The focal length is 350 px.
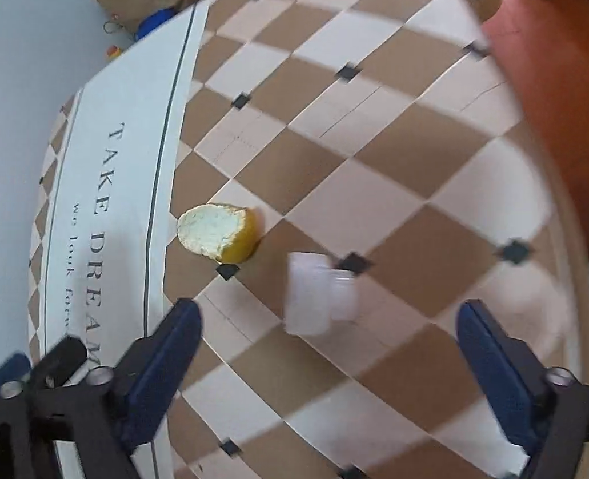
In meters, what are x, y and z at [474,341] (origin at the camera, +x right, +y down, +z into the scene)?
(0.051, 0.031, 0.090)

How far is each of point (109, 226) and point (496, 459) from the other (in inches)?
13.20

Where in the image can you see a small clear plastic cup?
[320, 294]

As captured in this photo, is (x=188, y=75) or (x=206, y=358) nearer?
(x=206, y=358)

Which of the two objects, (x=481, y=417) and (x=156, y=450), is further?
(x=156, y=450)

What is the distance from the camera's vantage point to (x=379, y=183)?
7.08 inches

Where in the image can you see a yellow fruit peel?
(219, 233)

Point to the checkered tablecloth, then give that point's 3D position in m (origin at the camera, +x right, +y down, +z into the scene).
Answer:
(389,139), at (0.051, -0.054, 0.180)

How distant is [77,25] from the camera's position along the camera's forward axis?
75.4 centimetres

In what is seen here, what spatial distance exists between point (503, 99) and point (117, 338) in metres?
0.33

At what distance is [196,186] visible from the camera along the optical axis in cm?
24.4

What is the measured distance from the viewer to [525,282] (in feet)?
0.45

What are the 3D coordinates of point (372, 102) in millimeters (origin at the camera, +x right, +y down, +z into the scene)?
(44, -79, 189)

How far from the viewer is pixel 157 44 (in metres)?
0.32

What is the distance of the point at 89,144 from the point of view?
1.143 feet

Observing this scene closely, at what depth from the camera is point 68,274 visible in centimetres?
32.6

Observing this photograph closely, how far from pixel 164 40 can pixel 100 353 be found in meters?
0.32

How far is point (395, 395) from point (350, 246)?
8.1cm

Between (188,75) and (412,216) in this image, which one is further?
(188,75)

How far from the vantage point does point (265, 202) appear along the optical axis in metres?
0.21
